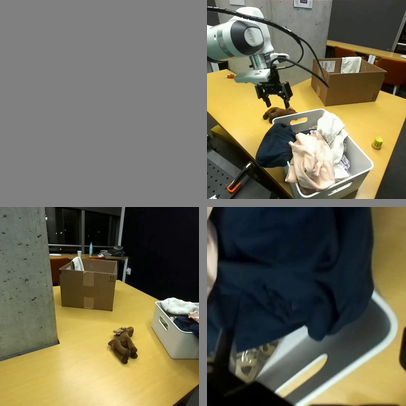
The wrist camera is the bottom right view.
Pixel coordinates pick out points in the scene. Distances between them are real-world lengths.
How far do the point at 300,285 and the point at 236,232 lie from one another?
0.260 feet

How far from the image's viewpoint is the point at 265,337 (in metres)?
0.342

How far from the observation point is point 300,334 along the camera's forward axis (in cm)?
46.0

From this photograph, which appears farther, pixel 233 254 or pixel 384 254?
pixel 384 254

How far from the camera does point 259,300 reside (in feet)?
1.077

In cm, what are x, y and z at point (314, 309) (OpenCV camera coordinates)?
(0.8, 0.3, 32.0)

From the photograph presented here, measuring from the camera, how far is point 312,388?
1.069 ft

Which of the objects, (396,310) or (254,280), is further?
(396,310)

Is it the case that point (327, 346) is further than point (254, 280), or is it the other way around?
point (327, 346)

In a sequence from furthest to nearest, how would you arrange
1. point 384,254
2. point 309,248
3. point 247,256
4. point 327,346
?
point 384,254 > point 327,346 > point 247,256 > point 309,248

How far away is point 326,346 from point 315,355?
21mm

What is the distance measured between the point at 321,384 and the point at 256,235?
0.164 metres

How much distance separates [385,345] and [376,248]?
17.1 centimetres

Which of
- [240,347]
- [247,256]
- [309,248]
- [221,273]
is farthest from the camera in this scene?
[240,347]

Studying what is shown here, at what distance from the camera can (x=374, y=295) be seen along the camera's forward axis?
0.270 metres

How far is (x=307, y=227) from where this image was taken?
0.237 m

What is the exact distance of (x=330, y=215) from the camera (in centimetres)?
23.1

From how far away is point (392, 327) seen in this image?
27.5cm

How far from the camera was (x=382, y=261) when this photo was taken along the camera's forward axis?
42.1cm

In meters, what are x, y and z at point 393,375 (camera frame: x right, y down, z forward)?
(0.127, 0.103, 0.473)

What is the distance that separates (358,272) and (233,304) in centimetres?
14.7

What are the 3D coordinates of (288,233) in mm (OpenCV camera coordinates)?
(-15, -59, 244)

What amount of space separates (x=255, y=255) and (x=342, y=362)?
0.141 meters
